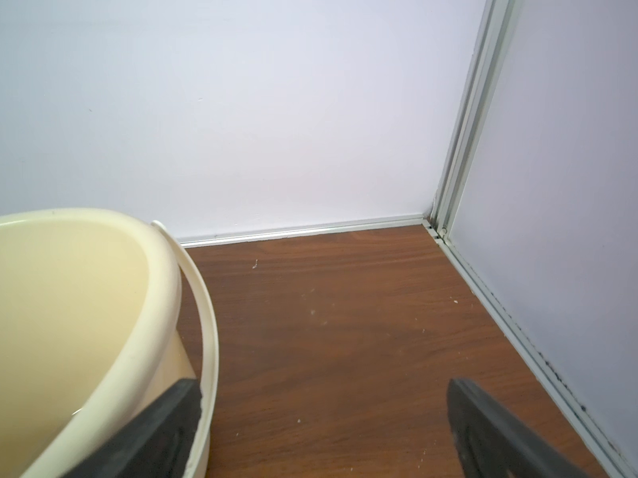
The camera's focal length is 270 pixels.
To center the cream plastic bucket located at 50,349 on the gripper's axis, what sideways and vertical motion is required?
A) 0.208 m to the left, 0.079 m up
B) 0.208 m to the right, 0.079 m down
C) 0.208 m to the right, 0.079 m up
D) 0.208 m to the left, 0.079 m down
D
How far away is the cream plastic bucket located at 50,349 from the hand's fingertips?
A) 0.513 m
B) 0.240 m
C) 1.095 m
B
